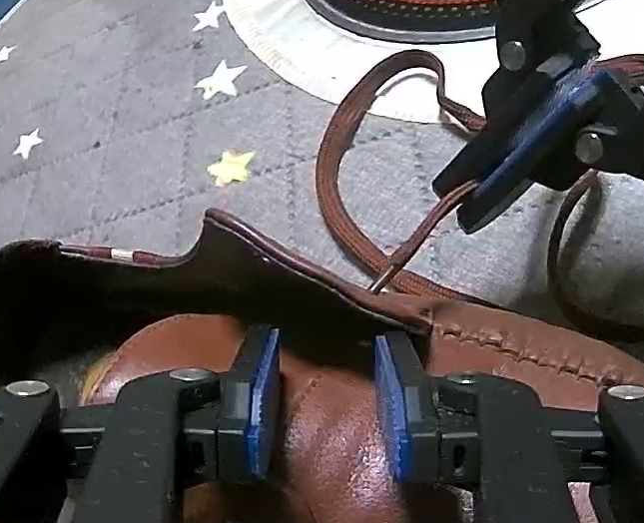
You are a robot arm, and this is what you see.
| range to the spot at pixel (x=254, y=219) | 30.5 centimetres |
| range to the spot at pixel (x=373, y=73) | 31.0 centimetres |
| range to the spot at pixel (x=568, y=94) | 16.4 centimetres |
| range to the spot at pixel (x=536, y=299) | 23.2 centimetres |
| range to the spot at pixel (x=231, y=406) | 11.8 centimetres |
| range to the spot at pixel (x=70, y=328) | 26.0 centimetres |
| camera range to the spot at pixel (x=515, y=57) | 17.1 centimetres |
